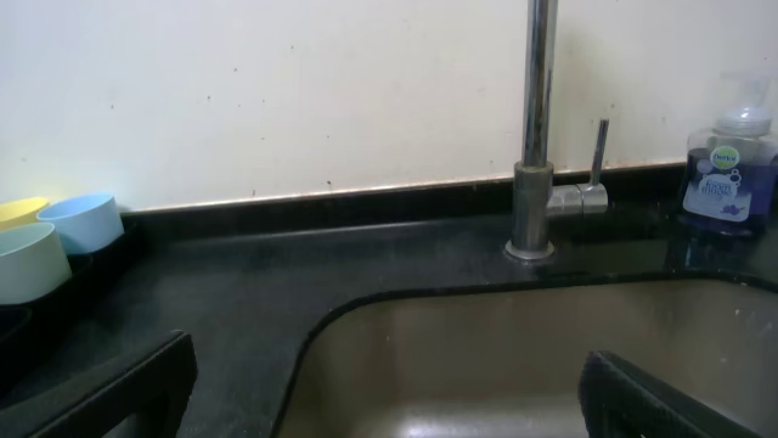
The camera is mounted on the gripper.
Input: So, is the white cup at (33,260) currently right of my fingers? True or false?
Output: false
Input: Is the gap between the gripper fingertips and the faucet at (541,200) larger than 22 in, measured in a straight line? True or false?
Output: false
